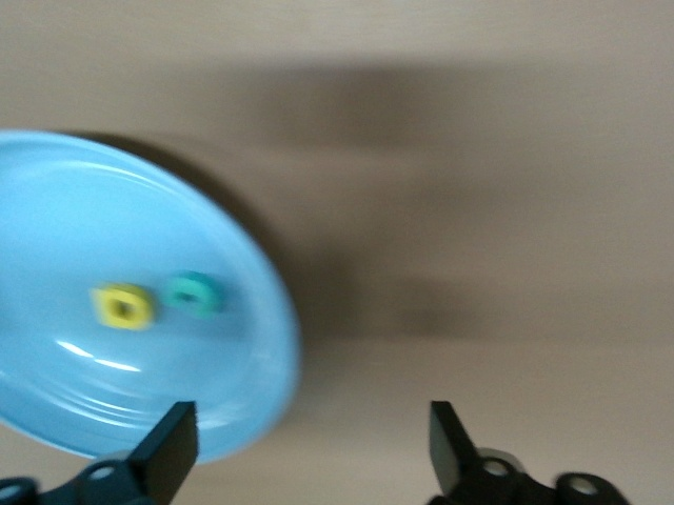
The blue plate at (63, 422) from the surface at (36, 86), distance? Measure in centimeters. Round it.
Answer: 19 cm
Guess how far the blue plate at (63, 422) is from the lens. Measure in centimeters. Round it.
Answer: 24 cm
Give me the range from the camera to the surface at (597, 47). Measure in centimeters. Round it.
Answer: 16 cm
Depth estimate for the surface at (15, 273), please. Measure in centimeters. Round it.
Answer: 21 cm
What depth would a depth sensor at the camera report for the surface at (152, 154)? Measure in centimeters. Round it.
Answer: 18 cm
Tell me how far into the scene the surface at (245, 322) sits, measured from the camera. Measure in centimeters. Round it.
Answer: 21 cm
